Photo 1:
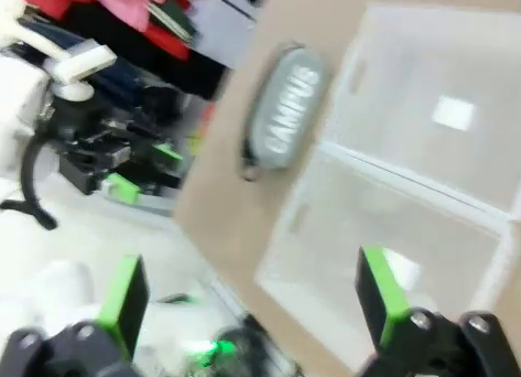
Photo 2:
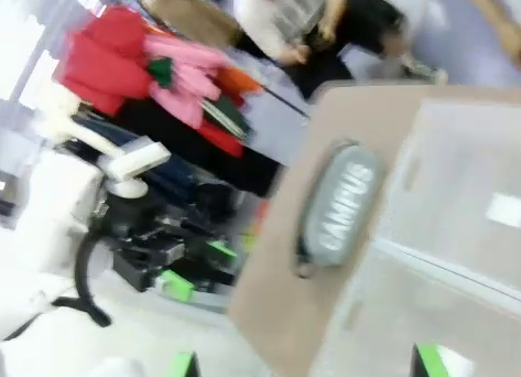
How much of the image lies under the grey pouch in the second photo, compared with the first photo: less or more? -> Less
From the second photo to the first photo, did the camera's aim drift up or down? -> Down
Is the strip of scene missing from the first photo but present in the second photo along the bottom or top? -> Top
